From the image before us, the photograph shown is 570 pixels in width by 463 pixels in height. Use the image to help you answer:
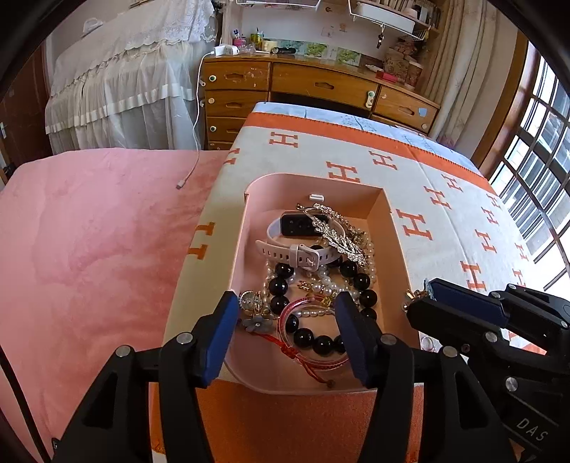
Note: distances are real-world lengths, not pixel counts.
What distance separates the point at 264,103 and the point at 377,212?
41.7cm

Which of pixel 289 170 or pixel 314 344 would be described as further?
pixel 289 170

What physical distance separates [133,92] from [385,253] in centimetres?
131.2

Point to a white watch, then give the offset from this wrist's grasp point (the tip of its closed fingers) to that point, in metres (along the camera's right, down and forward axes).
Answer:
[302,256], offset (0.014, -0.024, 0.032)

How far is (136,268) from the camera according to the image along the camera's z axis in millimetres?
310

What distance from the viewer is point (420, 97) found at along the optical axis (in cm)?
72.7

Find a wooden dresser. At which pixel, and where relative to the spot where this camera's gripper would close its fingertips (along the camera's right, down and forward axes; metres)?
(320, 89), offset (0.170, -0.736, 0.689)

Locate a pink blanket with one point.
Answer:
(89, 249)

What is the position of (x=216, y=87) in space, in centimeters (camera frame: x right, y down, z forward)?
(-33.0, -75.7, 84.2)

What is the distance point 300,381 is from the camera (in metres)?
0.136

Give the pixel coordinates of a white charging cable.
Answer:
(183, 181)

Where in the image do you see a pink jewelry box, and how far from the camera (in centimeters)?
(392, 245), 17.3 centimeters

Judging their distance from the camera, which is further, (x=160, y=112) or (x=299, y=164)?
(x=160, y=112)

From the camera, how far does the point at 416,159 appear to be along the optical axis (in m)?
0.371

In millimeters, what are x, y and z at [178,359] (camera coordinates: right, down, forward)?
(-38, 42, 64)

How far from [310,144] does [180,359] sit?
34.5cm

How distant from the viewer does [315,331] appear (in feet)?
0.524

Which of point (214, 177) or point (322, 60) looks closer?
point (214, 177)

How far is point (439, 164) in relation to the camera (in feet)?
1.250

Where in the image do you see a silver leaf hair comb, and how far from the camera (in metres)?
(335, 237), 0.165 metres

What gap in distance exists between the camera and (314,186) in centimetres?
20.6

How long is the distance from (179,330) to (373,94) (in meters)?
1.105

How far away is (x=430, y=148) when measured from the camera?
43.2 centimetres
